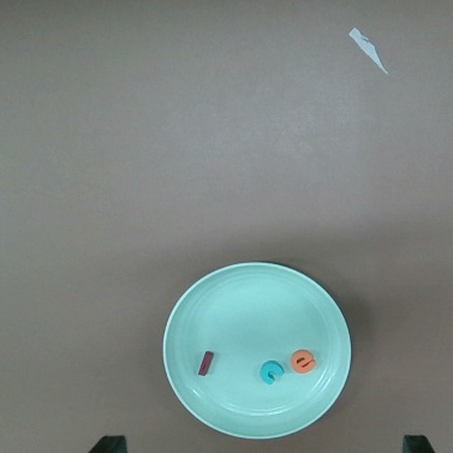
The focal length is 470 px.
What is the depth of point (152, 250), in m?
0.490
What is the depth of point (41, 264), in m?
0.492
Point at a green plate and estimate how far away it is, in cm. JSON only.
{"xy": [252, 313], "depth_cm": 50.0}
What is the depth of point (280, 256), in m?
0.493
